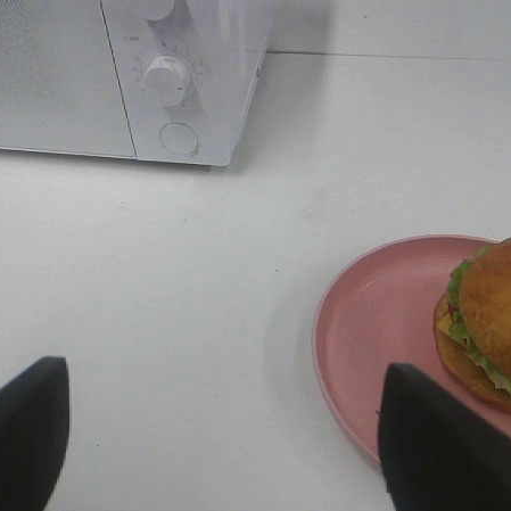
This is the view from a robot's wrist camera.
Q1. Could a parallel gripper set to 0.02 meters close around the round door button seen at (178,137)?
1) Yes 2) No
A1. 2) No

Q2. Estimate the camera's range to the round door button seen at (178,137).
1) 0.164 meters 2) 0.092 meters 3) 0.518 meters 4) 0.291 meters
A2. 3) 0.518 meters

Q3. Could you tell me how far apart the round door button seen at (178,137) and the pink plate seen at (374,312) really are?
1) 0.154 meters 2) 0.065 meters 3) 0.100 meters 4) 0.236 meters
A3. 4) 0.236 meters

